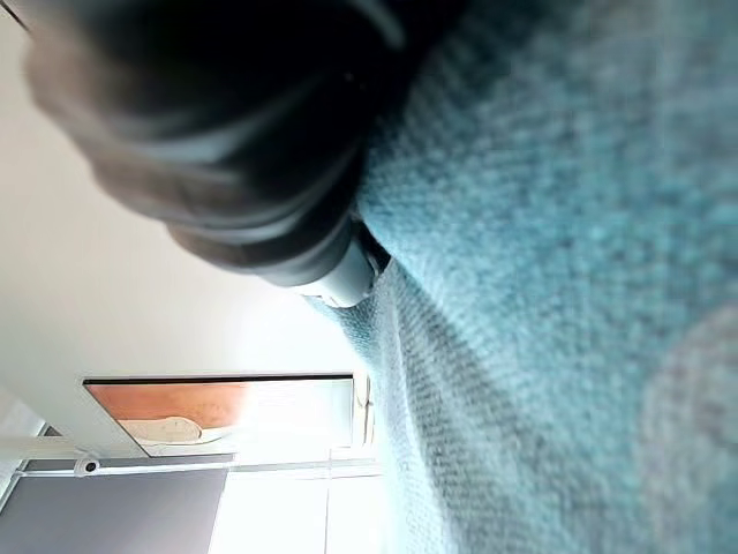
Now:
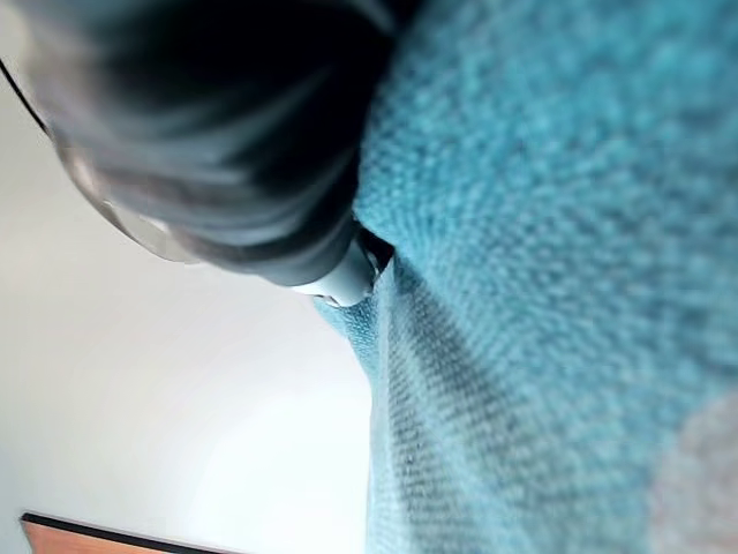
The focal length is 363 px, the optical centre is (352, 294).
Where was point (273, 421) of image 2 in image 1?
hidden
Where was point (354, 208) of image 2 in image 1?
on the gripper
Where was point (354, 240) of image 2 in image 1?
on the gripper
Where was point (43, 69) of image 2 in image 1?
on the gripper
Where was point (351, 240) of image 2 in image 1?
on the gripper
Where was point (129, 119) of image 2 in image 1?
on the gripper
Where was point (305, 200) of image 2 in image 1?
on the gripper
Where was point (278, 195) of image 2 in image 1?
on the gripper
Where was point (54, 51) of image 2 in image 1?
on the gripper
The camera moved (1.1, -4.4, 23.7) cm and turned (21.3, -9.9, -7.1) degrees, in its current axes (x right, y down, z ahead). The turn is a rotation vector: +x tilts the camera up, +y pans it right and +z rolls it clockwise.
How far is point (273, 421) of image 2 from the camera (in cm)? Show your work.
Match in image 1: hidden, so can't triangulate
Depth ≈ 96.9 cm
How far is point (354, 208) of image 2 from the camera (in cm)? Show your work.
Match in image 1: it moves with the camera, so can't triangulate
Depth ≈ 8.0 cm
